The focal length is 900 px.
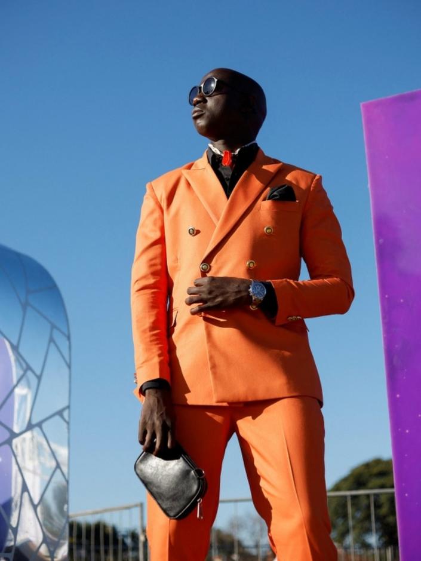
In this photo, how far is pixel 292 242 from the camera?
10.1ft

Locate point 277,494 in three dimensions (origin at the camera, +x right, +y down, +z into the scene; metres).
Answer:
(0.20, 0.64, 2.69)

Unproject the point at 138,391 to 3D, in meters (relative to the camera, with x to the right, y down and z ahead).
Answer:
(-0.24, 0.36, 2.96)

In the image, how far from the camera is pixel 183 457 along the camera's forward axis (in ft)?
9.02

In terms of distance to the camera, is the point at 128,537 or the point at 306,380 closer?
the point at 306,380

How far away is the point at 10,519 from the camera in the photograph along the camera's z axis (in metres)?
8.55

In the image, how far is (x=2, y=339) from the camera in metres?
8.99

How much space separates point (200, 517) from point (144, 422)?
34cm

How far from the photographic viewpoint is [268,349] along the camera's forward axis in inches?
114

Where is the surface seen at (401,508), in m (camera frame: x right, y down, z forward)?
(0.66, 0.79, 3.11)

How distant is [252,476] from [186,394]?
0.33 metres

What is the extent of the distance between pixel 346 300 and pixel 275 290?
11.5 inches

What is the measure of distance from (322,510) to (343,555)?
6692 millimetres

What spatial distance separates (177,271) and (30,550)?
6.23 m

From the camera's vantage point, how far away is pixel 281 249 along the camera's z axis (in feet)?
10.0

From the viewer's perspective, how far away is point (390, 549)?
885cm

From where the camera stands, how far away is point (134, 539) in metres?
9.91

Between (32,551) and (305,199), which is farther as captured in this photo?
(32,551)

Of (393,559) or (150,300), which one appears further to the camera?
(393,559)

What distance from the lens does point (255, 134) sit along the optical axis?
337 centimetres

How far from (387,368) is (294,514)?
0.77 meters
